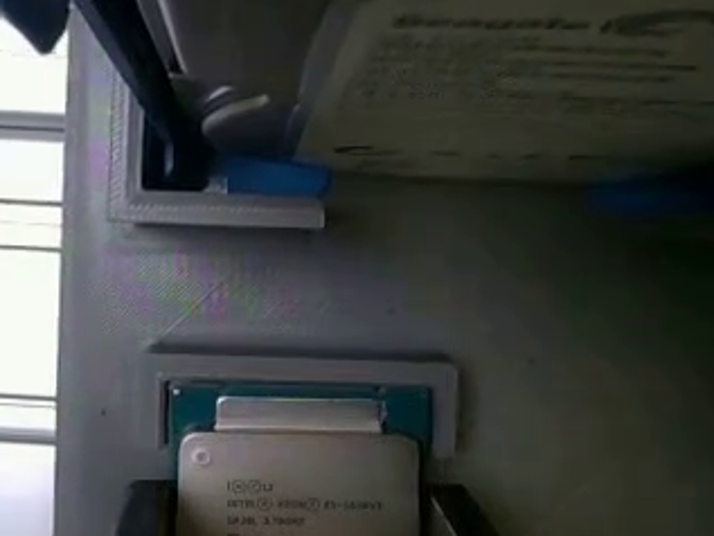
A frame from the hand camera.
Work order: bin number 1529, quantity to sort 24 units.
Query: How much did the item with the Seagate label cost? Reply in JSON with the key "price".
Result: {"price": "can't tell from the photo"}
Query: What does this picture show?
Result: A close-up of a computer processor near a raised grey frame on a grey surface, with a Seagate-labelled item and some blue parts above it.
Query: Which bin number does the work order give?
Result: Bin 1529
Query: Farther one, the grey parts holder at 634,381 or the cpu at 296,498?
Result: the grey parts holder
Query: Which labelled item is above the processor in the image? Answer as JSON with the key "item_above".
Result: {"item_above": "the item with the Seagate label"}
